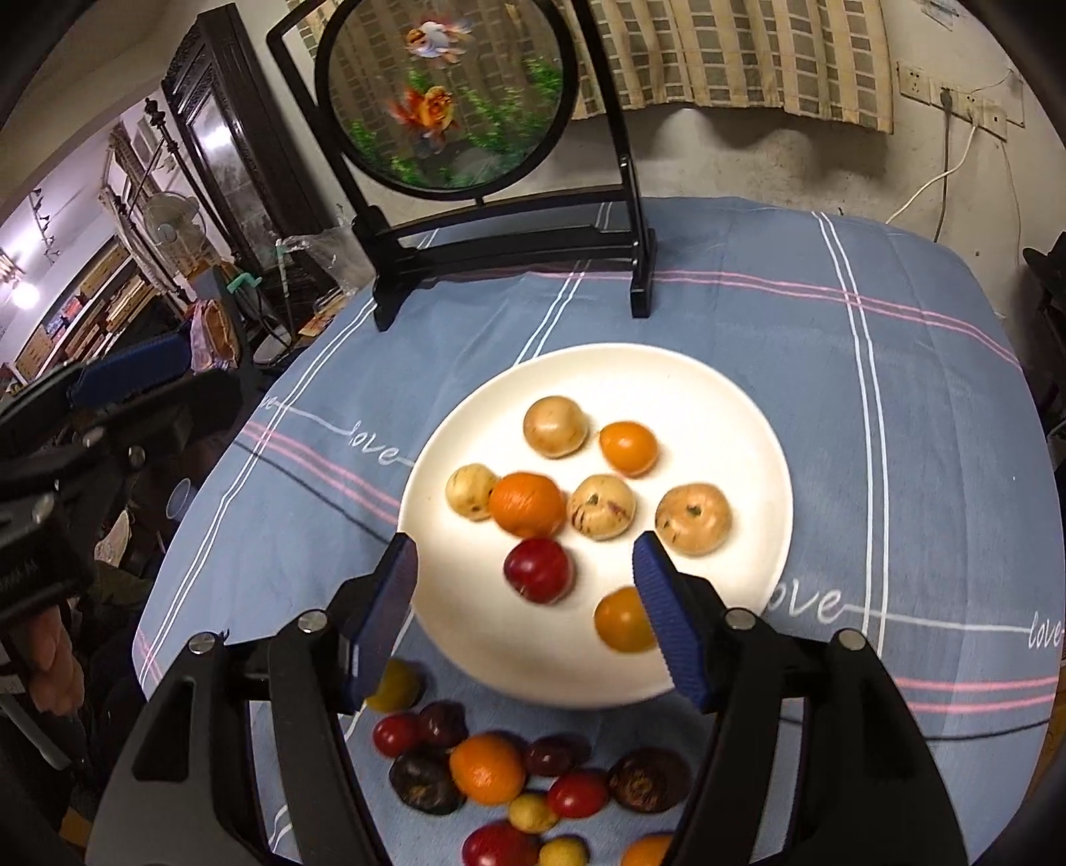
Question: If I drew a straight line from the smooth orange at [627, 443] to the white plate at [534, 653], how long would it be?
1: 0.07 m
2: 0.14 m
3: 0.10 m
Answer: 2

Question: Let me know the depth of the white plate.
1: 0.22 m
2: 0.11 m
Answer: 1

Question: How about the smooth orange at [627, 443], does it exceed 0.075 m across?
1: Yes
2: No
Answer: 2

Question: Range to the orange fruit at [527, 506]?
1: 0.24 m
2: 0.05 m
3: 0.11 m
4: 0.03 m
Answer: 1

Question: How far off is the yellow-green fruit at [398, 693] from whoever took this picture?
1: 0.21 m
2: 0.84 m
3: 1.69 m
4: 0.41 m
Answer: 1

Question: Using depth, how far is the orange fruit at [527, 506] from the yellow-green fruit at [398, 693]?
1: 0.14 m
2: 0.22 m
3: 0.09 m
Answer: 1

